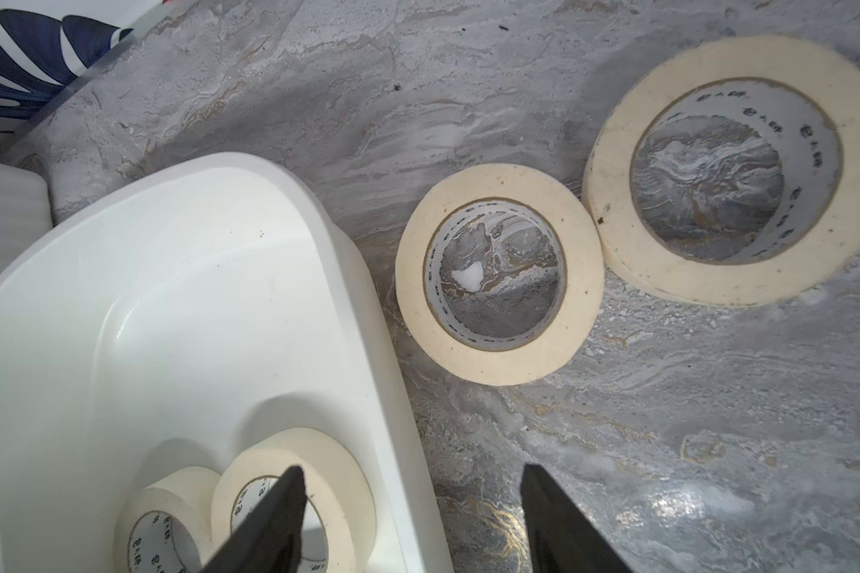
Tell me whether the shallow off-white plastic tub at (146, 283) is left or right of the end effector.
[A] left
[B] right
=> A
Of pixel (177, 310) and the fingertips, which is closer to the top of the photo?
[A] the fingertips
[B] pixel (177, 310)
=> B
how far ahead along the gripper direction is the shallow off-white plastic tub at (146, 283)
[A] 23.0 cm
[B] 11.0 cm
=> A
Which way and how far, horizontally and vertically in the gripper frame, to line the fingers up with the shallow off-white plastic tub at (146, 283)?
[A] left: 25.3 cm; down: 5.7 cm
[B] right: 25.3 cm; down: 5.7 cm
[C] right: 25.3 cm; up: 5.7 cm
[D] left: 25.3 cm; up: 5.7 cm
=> A
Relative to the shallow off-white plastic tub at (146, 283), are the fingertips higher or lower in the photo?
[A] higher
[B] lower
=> B
